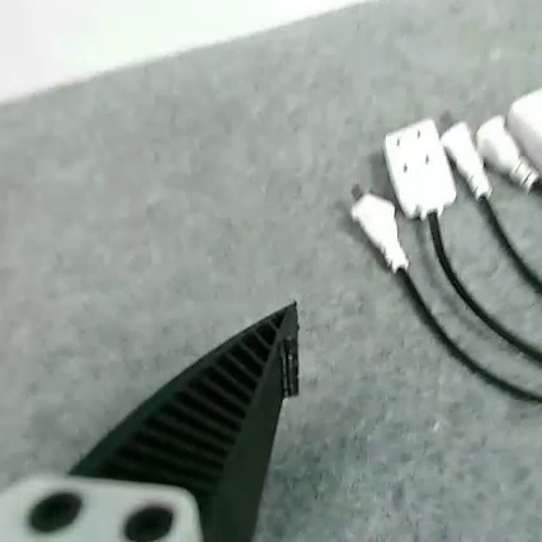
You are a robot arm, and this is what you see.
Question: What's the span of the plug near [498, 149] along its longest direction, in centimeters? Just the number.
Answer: 3.9

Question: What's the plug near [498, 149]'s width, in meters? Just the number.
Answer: 0.016

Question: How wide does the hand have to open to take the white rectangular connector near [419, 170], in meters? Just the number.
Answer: 0.030

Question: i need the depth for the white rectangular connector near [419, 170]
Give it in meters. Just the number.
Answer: 0.293

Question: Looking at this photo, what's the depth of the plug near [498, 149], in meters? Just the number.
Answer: 0.293

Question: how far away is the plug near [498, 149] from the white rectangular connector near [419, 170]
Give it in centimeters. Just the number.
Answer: 4.1

